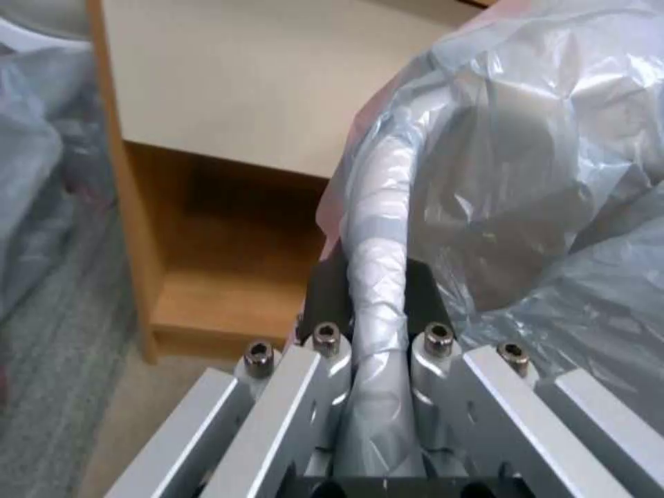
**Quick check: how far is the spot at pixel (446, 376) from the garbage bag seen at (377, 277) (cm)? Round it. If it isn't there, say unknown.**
3 cm

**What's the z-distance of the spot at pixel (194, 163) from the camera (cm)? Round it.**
62 cm

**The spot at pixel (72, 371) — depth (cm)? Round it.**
46 cm

